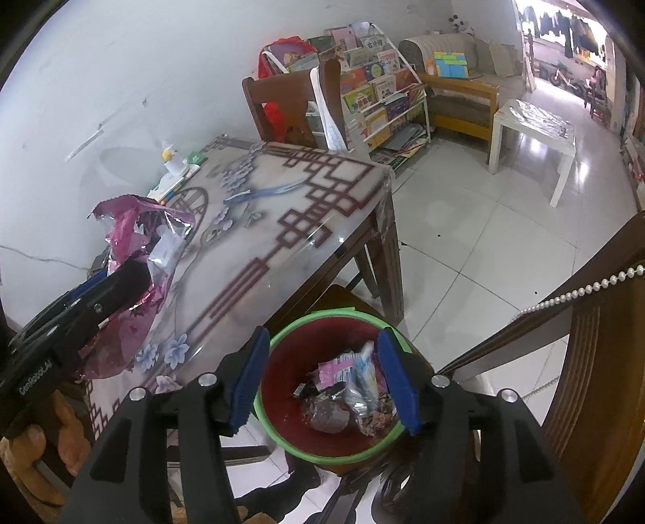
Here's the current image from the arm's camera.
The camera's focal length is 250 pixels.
The bin seen at <290, 346> has a depth from the camera of 16.2 inches.
Along the optical axis, point <473, 248> is offset behind point <256, 402> by 29.3 inches.
The bookshelf seen at <383, 104> is at a depth of 44.1 inches.
The distance from the camera to point <243, 202> is 20.1 inches.
The photo places point <406, 132> at a depth of 57.0 inches.
